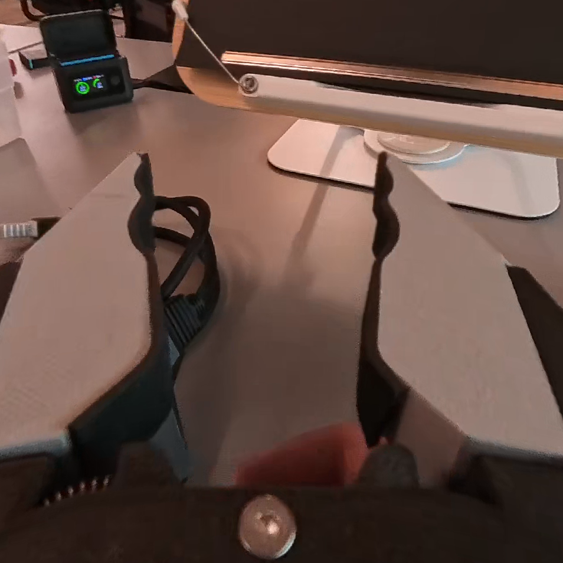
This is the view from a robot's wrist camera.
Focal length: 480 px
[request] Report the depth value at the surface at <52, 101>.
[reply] 0.51 meters.
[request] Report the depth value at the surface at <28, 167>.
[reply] 0.40 meters.
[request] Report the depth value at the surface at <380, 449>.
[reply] 0.07 meters.
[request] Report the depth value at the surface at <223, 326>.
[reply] 0.27 meters.
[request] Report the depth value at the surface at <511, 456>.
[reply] 0.07 meters.
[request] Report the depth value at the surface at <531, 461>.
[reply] 0.07 meters.
